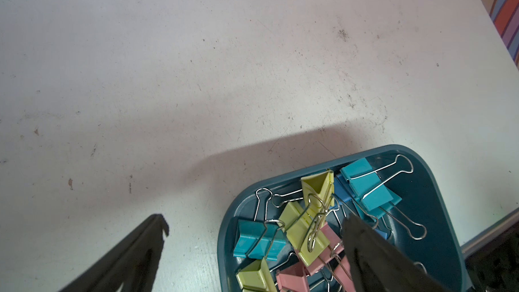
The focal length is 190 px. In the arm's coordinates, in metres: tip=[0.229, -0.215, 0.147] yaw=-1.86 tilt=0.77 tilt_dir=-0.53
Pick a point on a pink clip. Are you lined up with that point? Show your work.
Pink clip: at (291, 278)
Where the gripper would land if it went straight down: (231, 203)
Gap right in the picture ~ 0.071 m
Gap up in the picture ~ -0.077 m
Picture right, in the arm's axes = (cos(yaw), sin(yaw)) = (cos(-1.86), sin(-1.86)) = (-0.285, -0.958)
Picture up, in the arm's axes = (-sin(yaw), cos(yaw)) = (0.958, -0.285)
Move = gap right * picture right + gap up * picture up = 0.071 * (-0.285, -0.958) + (-0.077) * (0.958, -0.285) = (-0.094, -0.046) m
New position = tip + move = (0.229, -0.215) + (-0.094, -0.046) = (0.135, -0.261) m
Length of the move = sqrt((-0.094)**2 + (-0.046)**2) = 0.105 m
Lined up (within 0.02 m)? 0.105 >= 0.02, so no
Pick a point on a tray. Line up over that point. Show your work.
Tray: at (437, 251)
Where the gripper would land if it went straight down: (231, 203)
Gap right in the picture ~ 0.234 m
Gap up in the picture ~ -0.056 m
Picture right, in the arm's axes = (cos(yaw), sin(yaw)) = (cos(-1.86), sin(-1.86)) = (-0.285, -0.958)
Picture up, in the arm's axes = (-sin(yaw), cos(yaw)) = (0.958, -0.285)
Move = gap right * picture right + gap up * picture up = 0.234 * (-0.285, -0.958) + (-0.056) * (0.958, -0.285) = (-0.120, -0.208) m
New position = tip + move = (0.229, -0.215) + (-0.120, -0.208) = (0.109, -0.423) m
Length of the move = sqrt((-0.120)**2 + (-0.208)**2) = 0.240 m
Already lined up (within 0.02 m)? 0.240 >= 0.02, so no
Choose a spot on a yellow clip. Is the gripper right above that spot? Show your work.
Yellow clip: at (299, 229)
Where the gripper would land if it went straight down: (231, 203)
Gap right in the picture ~ 0.077 m
Gap up in the picture ~ -0.031 m
Picture right, in the arm's axes = (cos(yaw), sin(yaw)) = (cos(-1.86), sin(-1.86)) = (-0.285, -0.958)
Picture up, in the arm's axes = (-sin(yaw), cos(yaw)) = (0.958, -0.285)
Move = gap right * picture right + gap up * picture up = 0.077 * (-0.285, -0.958) + (-0.031) * (0.958, -0.285) = (-0.052, -0.065) m
New position = tip + move = (0.229, -0.215) + (-0.052, -0.065) = (0.177, -0.280) m
Length of the move = sqrt((-0.052)**2 + (-0.065)**2) = 0.083 m
Lined up (within 0.02 m)? 0.083 >= 0.02, so no
